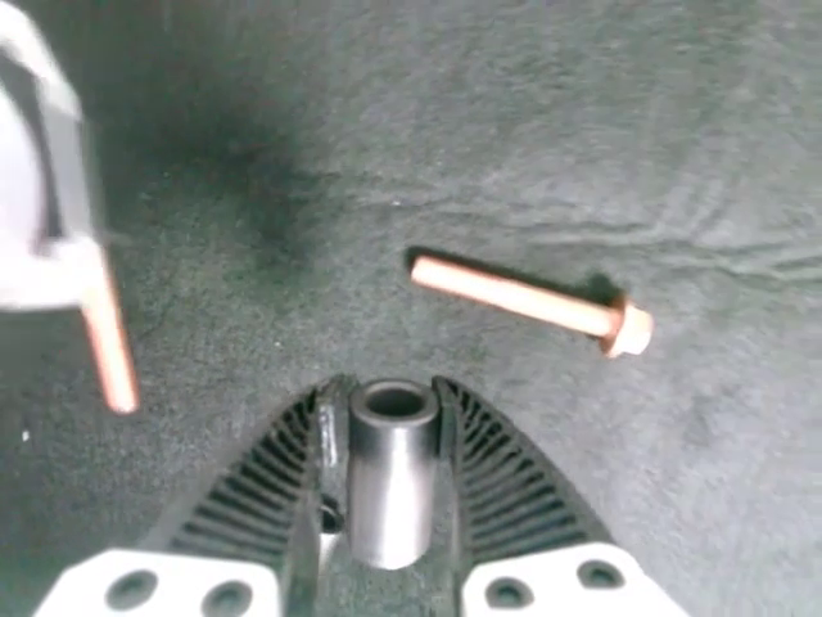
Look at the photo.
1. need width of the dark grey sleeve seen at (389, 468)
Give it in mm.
19 mm.
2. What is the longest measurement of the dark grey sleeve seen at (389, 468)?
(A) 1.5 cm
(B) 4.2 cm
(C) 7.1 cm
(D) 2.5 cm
(B)
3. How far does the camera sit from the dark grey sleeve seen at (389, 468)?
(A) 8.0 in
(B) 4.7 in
(B)
